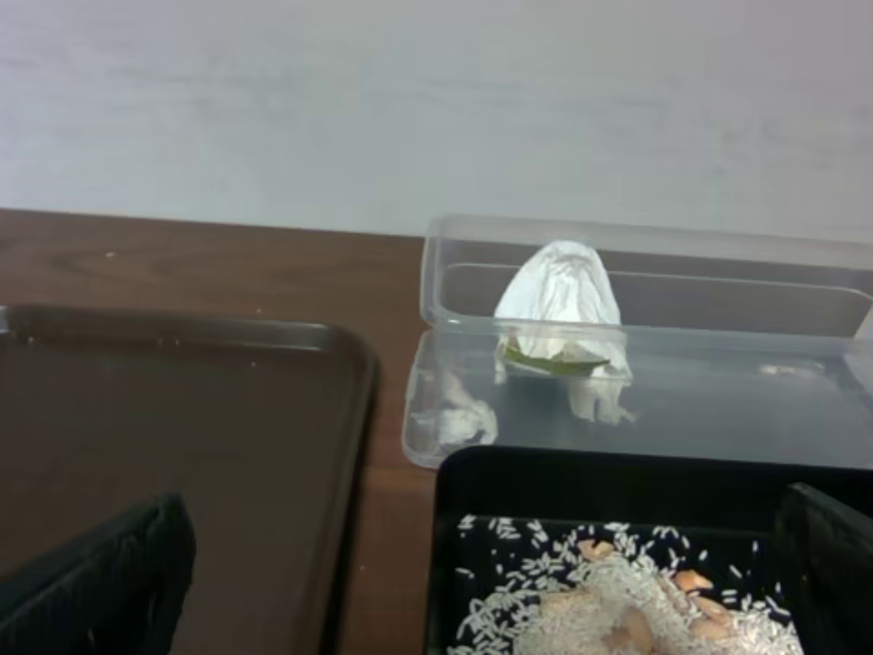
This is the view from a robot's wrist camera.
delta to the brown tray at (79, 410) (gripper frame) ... 233 mm to the left, 118 mm down, 220 mm forward
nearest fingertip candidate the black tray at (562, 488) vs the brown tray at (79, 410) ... the black tray
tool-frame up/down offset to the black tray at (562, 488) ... 130 mm down
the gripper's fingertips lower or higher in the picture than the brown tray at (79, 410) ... lower
